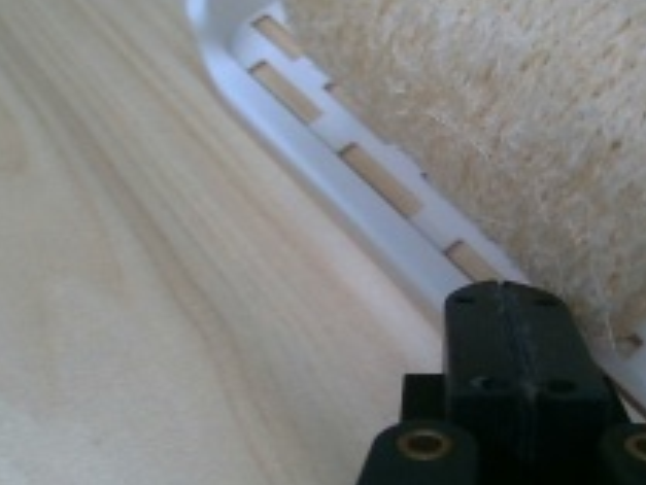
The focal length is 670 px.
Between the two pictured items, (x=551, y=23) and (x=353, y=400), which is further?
(x=353, y=400)

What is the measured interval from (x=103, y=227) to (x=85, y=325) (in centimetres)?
2.1

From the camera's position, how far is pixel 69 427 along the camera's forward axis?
0.123 meters

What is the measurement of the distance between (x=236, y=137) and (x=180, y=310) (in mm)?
40

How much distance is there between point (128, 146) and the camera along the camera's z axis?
152mm

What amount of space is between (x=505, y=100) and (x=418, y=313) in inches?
1.77

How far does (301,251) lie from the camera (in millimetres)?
132

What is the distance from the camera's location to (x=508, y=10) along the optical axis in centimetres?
9.1

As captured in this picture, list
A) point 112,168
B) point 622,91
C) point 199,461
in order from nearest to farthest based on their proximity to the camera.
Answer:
point 622,91
point 199,461
point 112,168

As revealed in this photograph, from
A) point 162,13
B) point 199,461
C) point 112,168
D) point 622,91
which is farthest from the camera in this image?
point 162,13

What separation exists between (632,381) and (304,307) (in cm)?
6.0

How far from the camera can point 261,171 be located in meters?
0.143

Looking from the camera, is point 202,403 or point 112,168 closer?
point 202,403

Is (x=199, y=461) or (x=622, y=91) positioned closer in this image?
(x=622, y=91)

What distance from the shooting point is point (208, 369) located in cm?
12.4

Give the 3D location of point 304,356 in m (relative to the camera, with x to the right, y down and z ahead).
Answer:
(-0.003, 0.021, 0.122)

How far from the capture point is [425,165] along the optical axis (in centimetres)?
11.2

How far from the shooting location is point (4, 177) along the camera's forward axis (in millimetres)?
153

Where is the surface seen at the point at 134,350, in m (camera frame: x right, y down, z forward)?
(-0.034, 0.020, 0.128)

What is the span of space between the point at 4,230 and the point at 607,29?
4.74 inches

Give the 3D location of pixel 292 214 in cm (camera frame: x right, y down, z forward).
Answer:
(-0.6, -0.5, 13.7)

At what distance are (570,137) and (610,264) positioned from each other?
1.8 centimetres

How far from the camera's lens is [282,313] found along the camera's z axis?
0.127 meters
